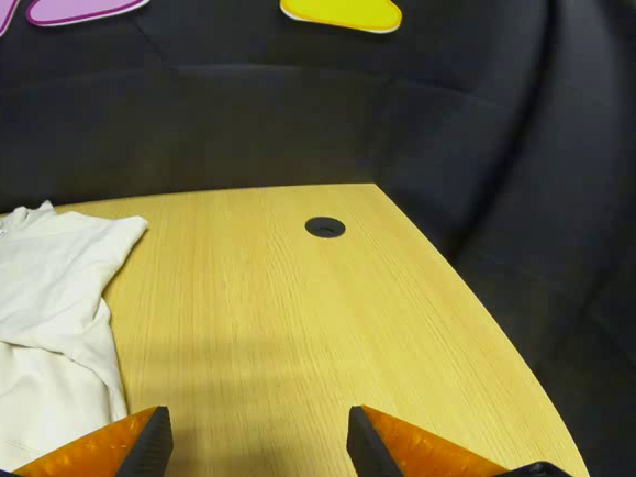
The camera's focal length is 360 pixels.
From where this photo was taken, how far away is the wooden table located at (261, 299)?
34.3 centimetres

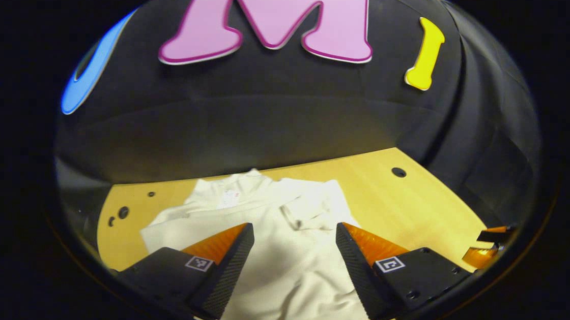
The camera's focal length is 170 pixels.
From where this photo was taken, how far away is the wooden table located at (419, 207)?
29.4 centimetres

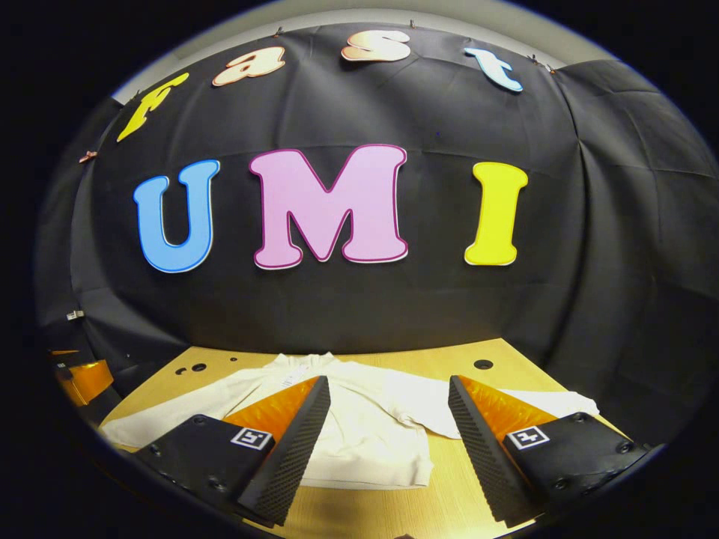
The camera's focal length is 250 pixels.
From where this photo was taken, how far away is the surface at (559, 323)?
59.6 centimetres

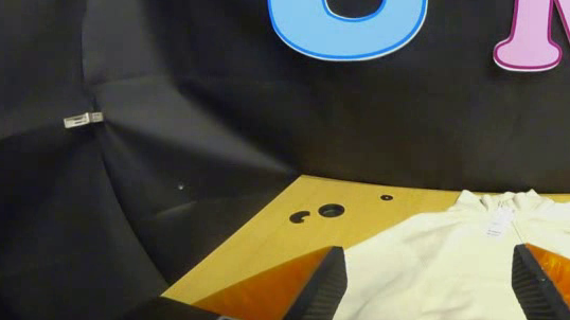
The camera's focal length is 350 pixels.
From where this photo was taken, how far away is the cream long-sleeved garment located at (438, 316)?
36.6 centimetres

